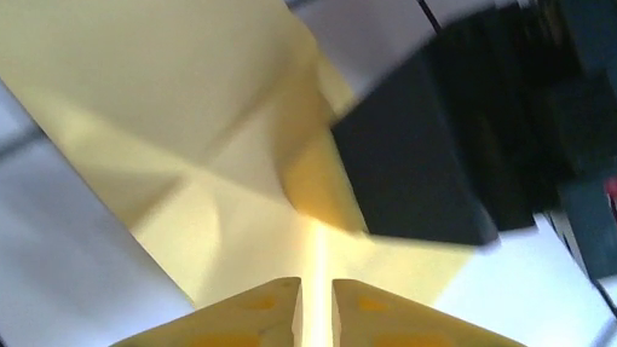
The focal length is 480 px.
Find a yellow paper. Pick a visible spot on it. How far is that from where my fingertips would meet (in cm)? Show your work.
Where the fingertips would meet: at (315, 301), depth ≈ 9.4 cm
Yellow paper: at (113, 3), depth ≈ 16.4 cm
Forward = object depth - fingertip depth = 16.4 - 9.4 = 7.0 cm
Right of the fingertips ≈ -6.9 cm
Down from the fingertips ≈ -7.7 cm
Total distance = √(forward² + right² + down²) = √(7.0² + (-6.9)² + (-7.7)²) = 12.5 cm
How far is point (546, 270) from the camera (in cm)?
21.2
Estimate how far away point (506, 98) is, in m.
0.129
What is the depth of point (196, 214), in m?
0.159
